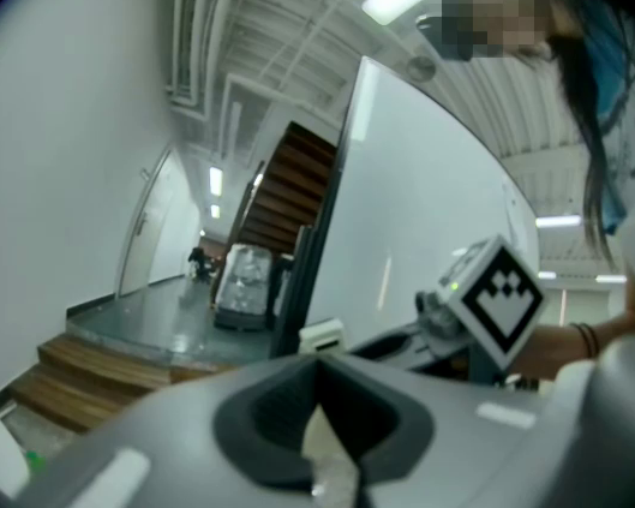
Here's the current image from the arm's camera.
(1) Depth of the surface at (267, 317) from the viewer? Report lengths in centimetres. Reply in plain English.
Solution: The surface at (267, 317) is at a depth of 233.0 centimetres.
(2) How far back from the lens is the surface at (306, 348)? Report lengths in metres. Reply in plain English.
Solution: The surface at (306, 348) is at a depth of 0.208 metres.
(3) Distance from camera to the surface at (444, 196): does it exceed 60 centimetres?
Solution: no
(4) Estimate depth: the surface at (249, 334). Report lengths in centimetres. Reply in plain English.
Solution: From where the picture was taken, the surface at (249, 334) is about 202.7 centimetres away.
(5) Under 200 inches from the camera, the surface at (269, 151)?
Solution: yes
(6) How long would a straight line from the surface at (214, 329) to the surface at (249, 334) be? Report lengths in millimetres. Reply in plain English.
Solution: The real-world distance between the surface at (214, 329) and the surface at (249, 334) is approximately 423 millimetres.
